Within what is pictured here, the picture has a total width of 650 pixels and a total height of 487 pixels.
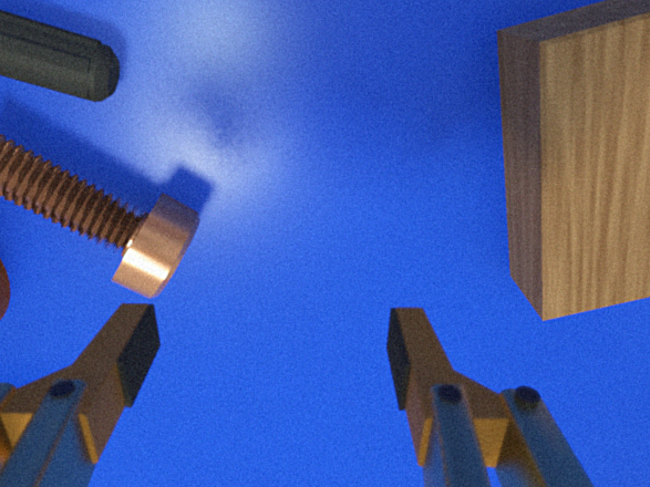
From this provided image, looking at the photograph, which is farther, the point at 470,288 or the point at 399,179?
the point at 470,288

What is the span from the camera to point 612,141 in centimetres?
15.2

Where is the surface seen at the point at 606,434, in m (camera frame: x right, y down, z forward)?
(0.168, 0.114, 0.282)

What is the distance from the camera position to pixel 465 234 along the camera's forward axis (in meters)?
0.208

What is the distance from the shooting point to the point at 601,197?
16.2 cm

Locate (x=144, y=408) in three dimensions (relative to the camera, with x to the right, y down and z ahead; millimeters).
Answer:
(-96, 88, 249)

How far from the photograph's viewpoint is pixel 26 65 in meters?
0.146

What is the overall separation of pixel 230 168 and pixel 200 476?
0.646 ft

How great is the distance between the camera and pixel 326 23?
0.534 feet

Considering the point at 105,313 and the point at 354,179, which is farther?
the point at 105,313

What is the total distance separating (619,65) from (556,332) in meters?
0.142

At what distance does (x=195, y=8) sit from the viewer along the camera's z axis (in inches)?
6.22

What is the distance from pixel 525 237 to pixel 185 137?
137 millimetres

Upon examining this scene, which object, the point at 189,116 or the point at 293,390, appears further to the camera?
the point at 293,390

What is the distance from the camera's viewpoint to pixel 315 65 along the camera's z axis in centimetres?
16.9

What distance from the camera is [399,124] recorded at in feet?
0.596

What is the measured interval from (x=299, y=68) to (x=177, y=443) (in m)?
0.213
